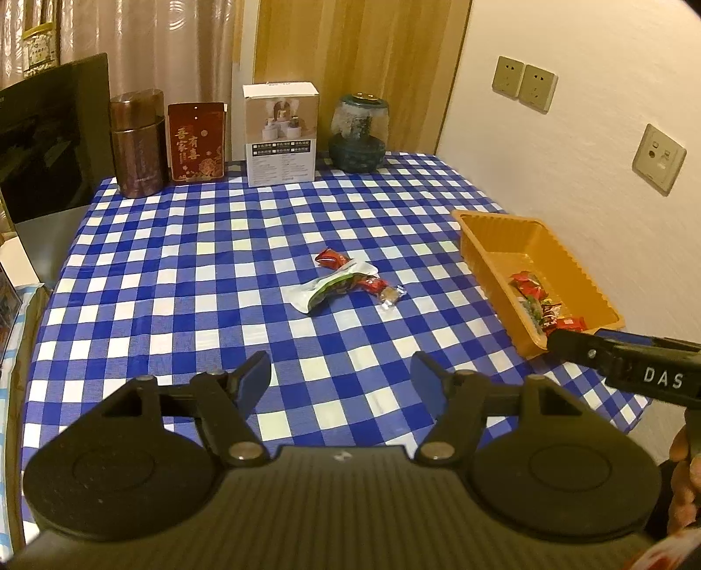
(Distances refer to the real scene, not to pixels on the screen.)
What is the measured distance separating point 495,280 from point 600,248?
0.272 m

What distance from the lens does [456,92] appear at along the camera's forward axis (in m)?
0.709

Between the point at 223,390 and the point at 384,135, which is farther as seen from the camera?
the point at 384,135

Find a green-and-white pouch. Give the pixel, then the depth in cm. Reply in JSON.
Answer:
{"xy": [332, 287], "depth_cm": 38.8}

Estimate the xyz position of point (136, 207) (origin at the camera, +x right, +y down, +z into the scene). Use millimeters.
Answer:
(-366, -123, 493)

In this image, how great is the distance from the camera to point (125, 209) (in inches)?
19.15

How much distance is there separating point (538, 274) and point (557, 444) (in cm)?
53.5

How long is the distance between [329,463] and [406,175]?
2.354 feet

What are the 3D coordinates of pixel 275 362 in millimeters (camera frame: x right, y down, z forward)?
(-67, 89, 326)

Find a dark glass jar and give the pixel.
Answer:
[358,130]

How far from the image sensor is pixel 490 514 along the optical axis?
41 mm

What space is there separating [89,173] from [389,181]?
78.9 centimetres

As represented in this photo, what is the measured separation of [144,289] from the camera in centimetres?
36.5

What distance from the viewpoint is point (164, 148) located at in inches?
20.17

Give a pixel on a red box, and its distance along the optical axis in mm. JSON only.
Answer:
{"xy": [198, 140], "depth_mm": 516}

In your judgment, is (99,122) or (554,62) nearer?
(554,62)

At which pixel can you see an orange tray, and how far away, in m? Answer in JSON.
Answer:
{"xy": [582, 281], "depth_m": 0.414}

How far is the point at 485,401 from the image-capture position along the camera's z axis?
0.268 feet

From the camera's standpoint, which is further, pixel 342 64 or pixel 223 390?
pixel 342 64

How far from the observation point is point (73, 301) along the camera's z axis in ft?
1.054

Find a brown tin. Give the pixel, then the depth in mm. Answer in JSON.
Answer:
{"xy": [137, 142], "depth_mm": 456}

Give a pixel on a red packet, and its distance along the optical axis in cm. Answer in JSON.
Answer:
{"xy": [328, 258], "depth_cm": 43.7}

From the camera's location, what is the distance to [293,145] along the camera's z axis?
1.830ft
